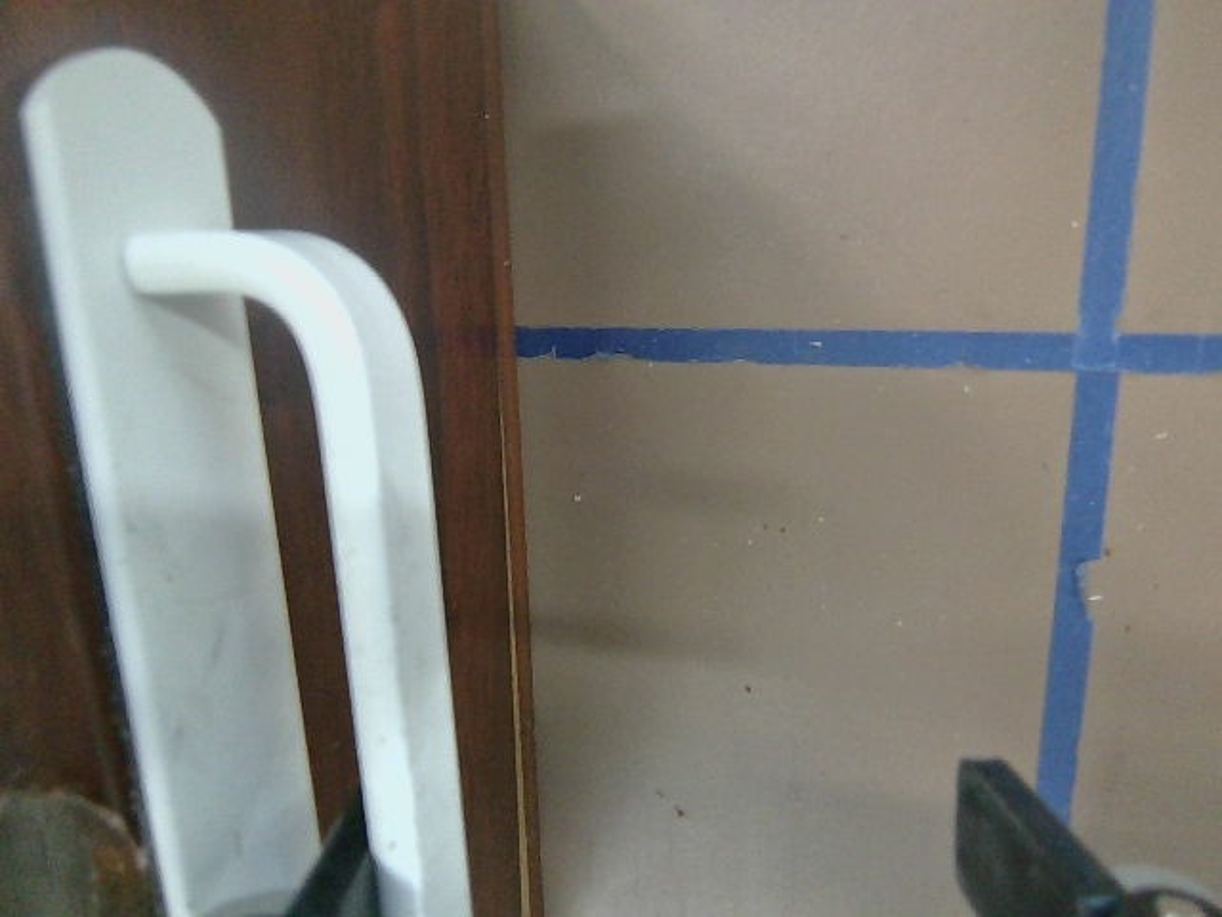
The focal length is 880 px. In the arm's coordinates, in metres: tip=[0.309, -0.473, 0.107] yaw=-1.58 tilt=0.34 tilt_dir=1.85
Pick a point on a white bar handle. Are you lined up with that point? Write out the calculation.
White bar handle: pixel (340, 316)
Where the gripper would land: (775, 592)
Gap right in the image ≈ -0.029 m
Gap up in the image ≈ 0.086 m
Image right, in the arm's axes = (cos(yaw), sin(yaw)) = (cos(-1.58), sin(-1.58)) = (-0.009, -1.000)
Image up, in the arm's axes = (-sin(yaw), cos(yaw)) = (1.000, -0.009)
Move = gap right × image right + gap up × image up = -0.029 × (-0.009, -1.000) + 0.086 × (1.000, -0.009) = (0.086, 0.028) m
New position = tip + move = (0.309, -0.473) + (0.086, 0.028) = (0.395, -0.445) m
Length of the move = √(0.086² + 0.028²) = 0.090 m
Lined up (within 0.02 m)? 0.090 ≥ 0.02, so no
